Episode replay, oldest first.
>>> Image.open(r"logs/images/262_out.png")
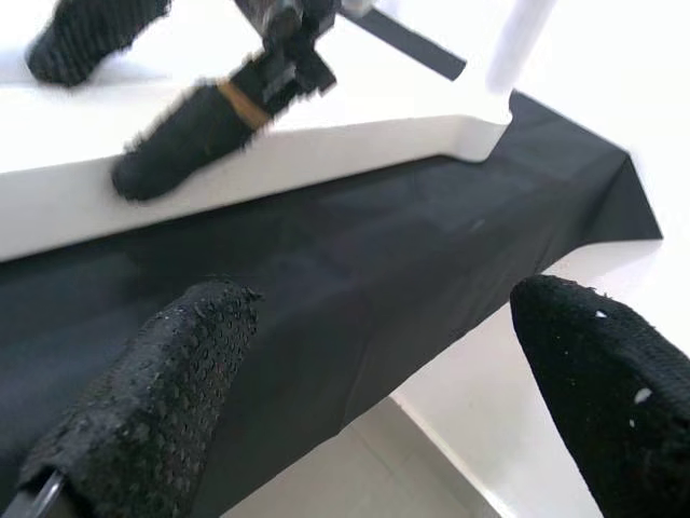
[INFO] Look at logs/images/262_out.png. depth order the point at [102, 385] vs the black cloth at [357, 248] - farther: The black cloth at [357, 248]
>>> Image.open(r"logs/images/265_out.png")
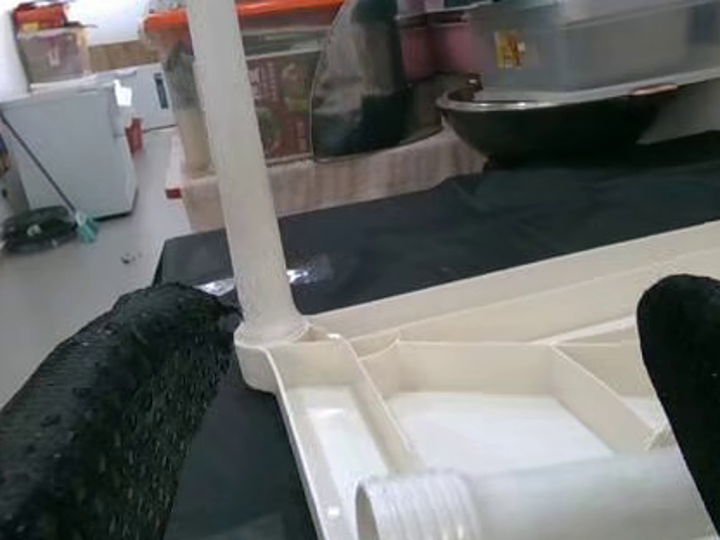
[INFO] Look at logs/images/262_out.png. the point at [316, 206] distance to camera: 261 millimeters
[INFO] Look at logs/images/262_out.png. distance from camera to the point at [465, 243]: 298 millimeters
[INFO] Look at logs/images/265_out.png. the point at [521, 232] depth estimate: 706 millimeters
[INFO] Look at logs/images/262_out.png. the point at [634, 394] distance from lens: 64 millimeters
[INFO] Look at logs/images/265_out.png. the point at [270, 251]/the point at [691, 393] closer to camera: The point at [691, 393]
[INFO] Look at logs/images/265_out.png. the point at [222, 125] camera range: 421 millimeters
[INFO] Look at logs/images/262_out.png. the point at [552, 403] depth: 85 millimeters
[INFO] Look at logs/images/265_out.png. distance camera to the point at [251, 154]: 432 millimeters
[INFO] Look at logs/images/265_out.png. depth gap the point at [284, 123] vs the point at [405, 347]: 731 millimeters
